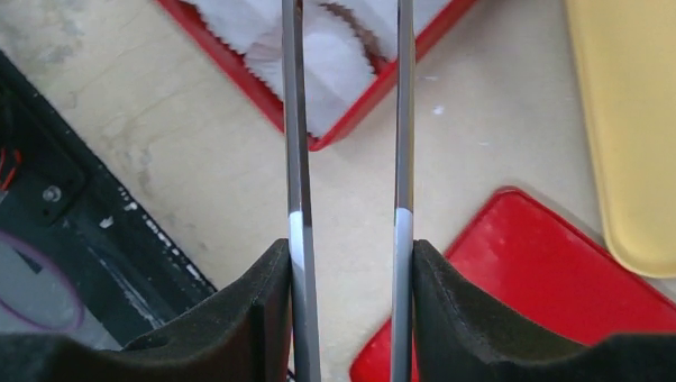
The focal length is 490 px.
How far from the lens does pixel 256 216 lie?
1.253 ft

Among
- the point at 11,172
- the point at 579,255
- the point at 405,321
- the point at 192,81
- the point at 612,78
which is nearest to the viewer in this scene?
the point at 405,321

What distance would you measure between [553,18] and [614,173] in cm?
10.5

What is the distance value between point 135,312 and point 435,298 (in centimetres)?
39.3

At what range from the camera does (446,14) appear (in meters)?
0.265

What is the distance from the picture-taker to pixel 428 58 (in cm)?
32.1

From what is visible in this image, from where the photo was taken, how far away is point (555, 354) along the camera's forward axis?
0.065 metres

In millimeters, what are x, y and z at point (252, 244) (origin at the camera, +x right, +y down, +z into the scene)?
(-67, 42, 389)

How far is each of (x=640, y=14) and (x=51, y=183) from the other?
0.454m

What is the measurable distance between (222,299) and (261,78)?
0.847 feet

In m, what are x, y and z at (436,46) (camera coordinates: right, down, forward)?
(0.065, -0.094, 0.318)

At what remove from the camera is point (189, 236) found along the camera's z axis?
0.403m

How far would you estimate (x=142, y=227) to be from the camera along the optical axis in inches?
16.18

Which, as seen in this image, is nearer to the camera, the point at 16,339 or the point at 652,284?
the point at 16,339

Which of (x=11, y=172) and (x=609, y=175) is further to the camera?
(x=11, y=172)

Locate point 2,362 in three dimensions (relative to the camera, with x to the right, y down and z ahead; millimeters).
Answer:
(-23, 12, 34)

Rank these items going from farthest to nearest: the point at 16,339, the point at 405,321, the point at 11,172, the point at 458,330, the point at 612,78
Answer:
the point at 11,172, the point at 612,78, the point at 405,321, the point at 458,330, the point at 16,339

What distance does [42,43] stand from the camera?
0.401 metres

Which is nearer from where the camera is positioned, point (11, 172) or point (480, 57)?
point (480, 57)

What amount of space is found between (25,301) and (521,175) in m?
0.448

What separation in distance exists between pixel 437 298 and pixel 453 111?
0.812 ft

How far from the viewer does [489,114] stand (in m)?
0.318

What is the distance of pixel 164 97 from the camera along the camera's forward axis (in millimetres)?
381
